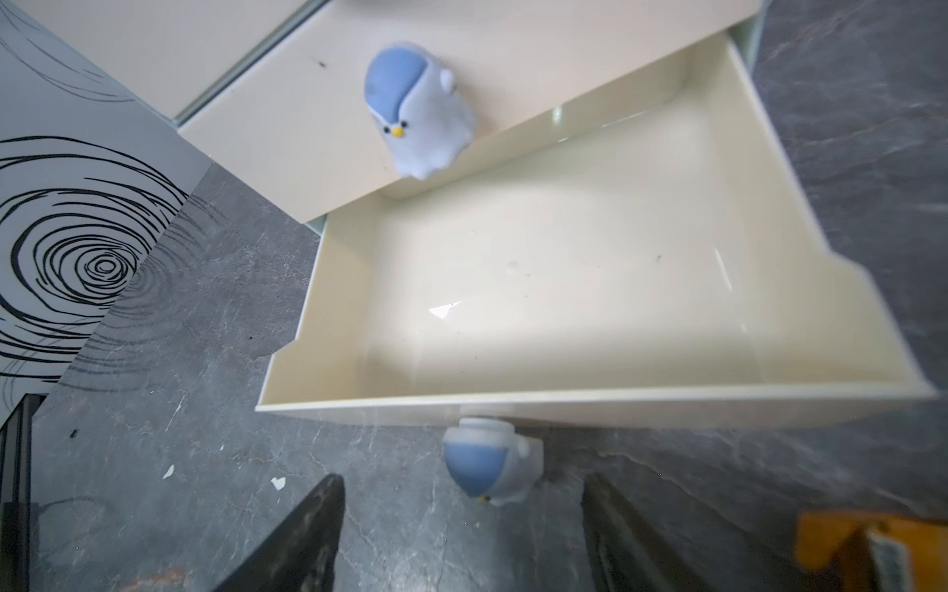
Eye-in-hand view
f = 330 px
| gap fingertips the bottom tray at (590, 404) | 4.4 centimeters |
